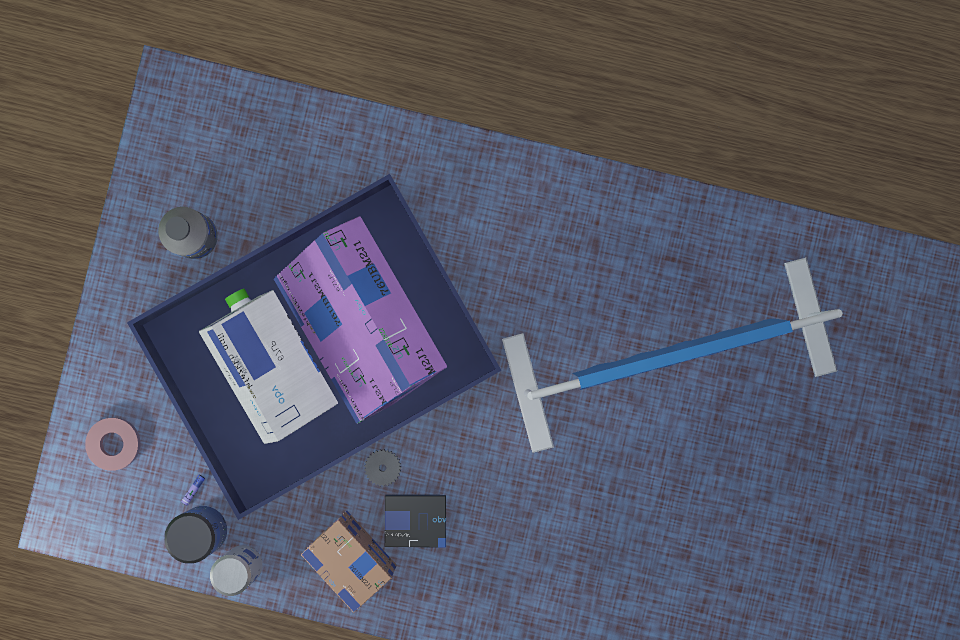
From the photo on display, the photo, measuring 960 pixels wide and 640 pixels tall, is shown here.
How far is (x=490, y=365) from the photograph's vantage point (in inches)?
98.85

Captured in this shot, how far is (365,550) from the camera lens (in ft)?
7.722

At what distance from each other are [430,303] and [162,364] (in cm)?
37.1

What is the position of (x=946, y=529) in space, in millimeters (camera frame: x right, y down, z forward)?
(634, 285, 2508)

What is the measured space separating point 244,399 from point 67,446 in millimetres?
289

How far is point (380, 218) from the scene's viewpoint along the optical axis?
2516 mm

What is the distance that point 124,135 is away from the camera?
2.522 m

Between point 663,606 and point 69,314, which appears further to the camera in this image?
point 69,314

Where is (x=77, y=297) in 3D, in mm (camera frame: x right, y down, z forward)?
(-753, -42, 3453)

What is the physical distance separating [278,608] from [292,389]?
32.6 centimetres

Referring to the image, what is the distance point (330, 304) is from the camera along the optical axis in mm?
2389

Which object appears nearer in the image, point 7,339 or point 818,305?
point 818,305

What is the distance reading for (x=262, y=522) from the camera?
2.509 m

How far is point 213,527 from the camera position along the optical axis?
239.6 cm

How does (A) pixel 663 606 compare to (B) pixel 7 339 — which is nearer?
(A) pixel 663 606

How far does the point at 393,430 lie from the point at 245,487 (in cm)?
23.1

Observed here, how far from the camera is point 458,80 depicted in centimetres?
346.1
